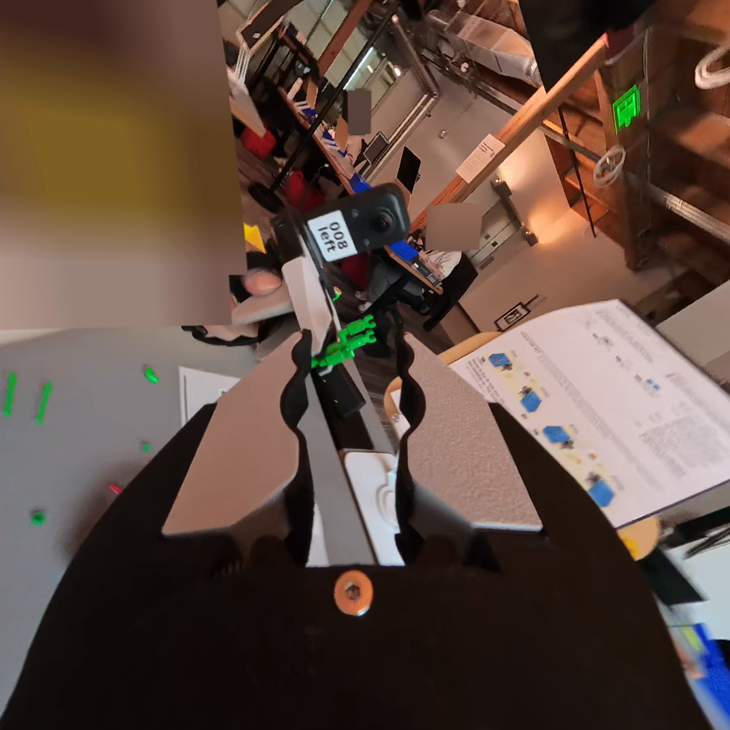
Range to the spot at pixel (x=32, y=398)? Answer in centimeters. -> I'd say 32.4 cm.
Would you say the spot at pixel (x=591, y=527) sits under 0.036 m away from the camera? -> No.
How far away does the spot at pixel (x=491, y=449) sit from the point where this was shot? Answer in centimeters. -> Looks like 8.0 cm.
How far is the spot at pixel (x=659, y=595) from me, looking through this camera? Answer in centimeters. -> Roughly 121.2 cm from the viewpoint.
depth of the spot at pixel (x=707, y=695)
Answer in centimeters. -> It's 117.7 cm away.
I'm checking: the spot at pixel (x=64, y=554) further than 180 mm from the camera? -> Yes.
